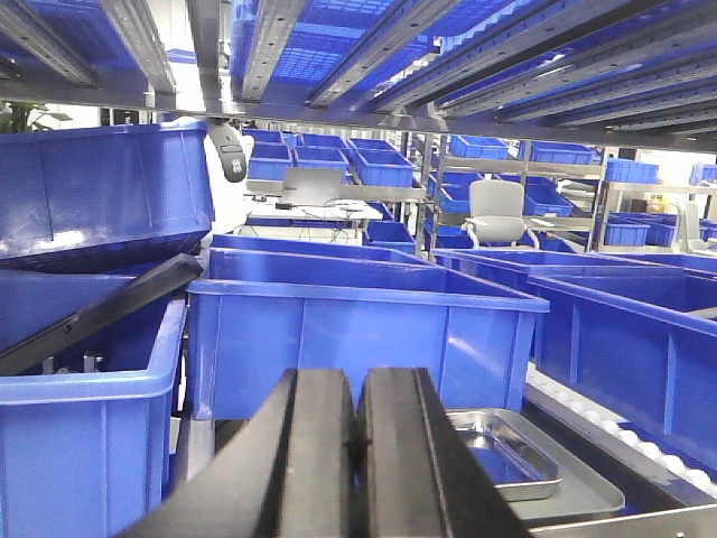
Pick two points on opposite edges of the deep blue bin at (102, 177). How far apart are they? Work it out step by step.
True size ≈ 20.6 cm
Endpoints: (99, 128), (109, 268)
Apparent size = √((109 - 99)² + (268 - 128)²) = 140 px
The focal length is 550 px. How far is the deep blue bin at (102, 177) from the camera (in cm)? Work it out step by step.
Depth = focal length × true size / apparent size = 550 × 20.6 / 140 = 80.9 cm
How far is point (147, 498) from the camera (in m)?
0.44
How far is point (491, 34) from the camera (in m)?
0.75
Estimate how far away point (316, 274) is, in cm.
106.7
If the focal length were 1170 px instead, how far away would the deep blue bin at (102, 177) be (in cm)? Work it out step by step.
Depth = focal length × true size / apparent size = 1170 × 20.6 / 140 = 172.2 cm
